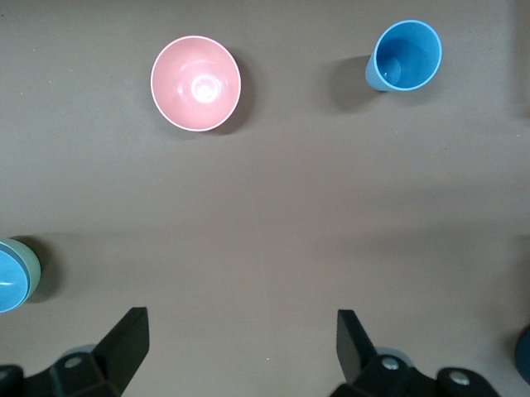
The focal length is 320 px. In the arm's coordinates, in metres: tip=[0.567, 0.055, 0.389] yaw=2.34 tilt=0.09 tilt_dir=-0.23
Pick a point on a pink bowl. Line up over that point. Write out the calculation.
Pink bowl: pixel (195, 78)
Going straight down, the gripper lands at: (276, 196)
Offset right in the picture ≈ -0.127 m
Offset up in the picture ≈ 0.192 m
Picture right, in the arm's axes = (cos(yaw), sin(yaw)) = (cos(2.34), sin(2.34)) = (-0.696, 0.718)
Picture up, in the arm's axes = (-sin(yaw), cos(yaw)) = (-0.718, -0.696)
Move = offset right · picture right + offset up · picture up = -0.127 · (-0.696, 0.718) + 0.192 · (-0.718, -0.696) = (-0.049, -0.225) m
Goal = tip + move = (0.567, 0.055) + (-0.049, -0.225) = (0.518, -0.170) m
Length of the move = √((-0.049)² + (-0.225)²) = 0.230 m
Already lined up (within 0.02 m)? 0.230 ≥ 0.02, so no
